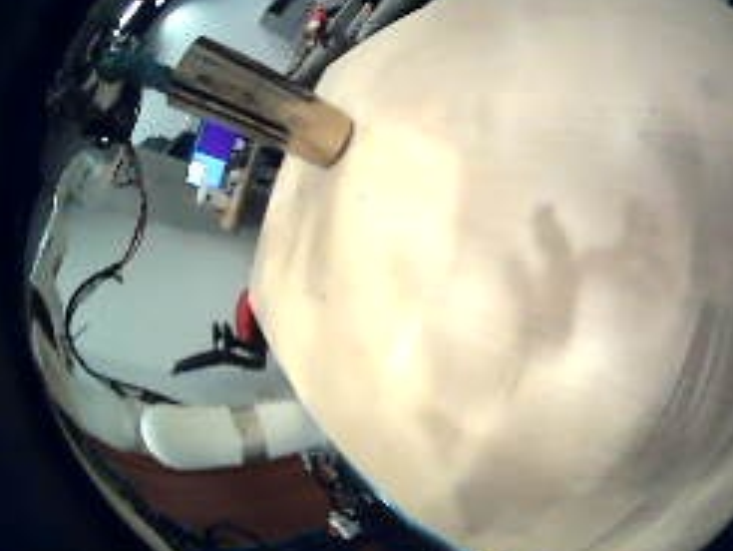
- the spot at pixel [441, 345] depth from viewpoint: 16 cm.
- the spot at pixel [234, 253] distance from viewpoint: 254 cm.
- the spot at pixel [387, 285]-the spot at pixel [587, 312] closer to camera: The spot at pixel [587, 312].
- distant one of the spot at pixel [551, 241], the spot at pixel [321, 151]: The spot at pixel [321, 151].
